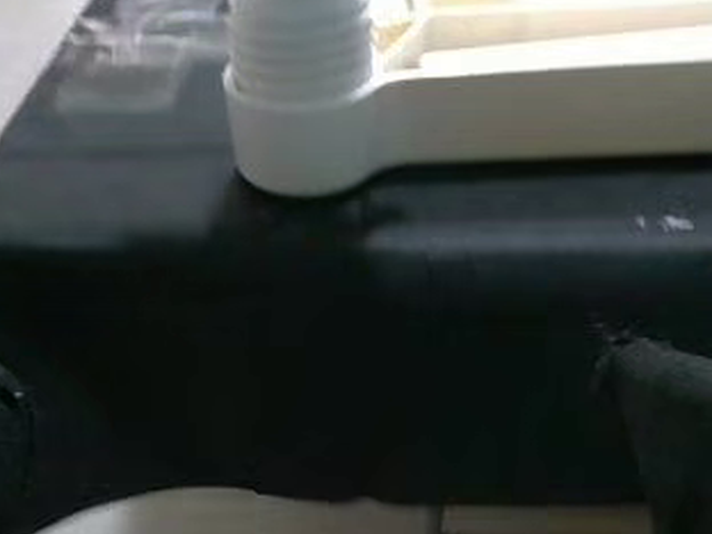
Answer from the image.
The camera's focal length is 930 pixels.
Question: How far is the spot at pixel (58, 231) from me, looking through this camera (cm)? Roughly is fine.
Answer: Estimated at 32 cm.

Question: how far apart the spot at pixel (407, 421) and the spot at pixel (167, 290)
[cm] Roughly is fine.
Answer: approx 9 cm

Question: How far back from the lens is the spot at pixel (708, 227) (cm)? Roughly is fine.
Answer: Approximately 30 cm.

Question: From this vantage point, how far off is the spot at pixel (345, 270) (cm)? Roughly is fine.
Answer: Its depth is about 30 cm.

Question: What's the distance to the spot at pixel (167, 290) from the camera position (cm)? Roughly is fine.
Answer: It's roughly 31 cm from the lens.

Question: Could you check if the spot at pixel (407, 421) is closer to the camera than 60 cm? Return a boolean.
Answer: True

